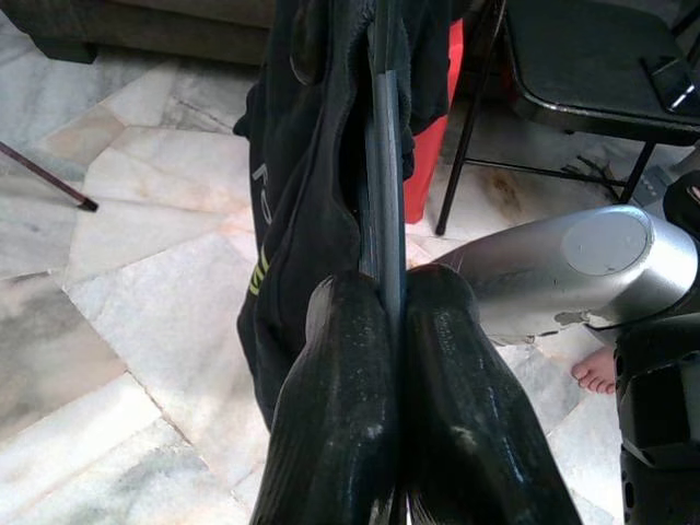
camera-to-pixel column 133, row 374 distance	83 cm.
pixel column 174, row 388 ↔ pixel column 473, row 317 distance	87 cm.
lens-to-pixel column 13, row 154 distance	84 cm.
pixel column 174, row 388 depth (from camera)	83 cm.
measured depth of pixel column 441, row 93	68 cm.
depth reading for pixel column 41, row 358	82 cm.
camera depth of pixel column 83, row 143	107 cm.
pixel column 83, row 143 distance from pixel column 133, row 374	60 cm.
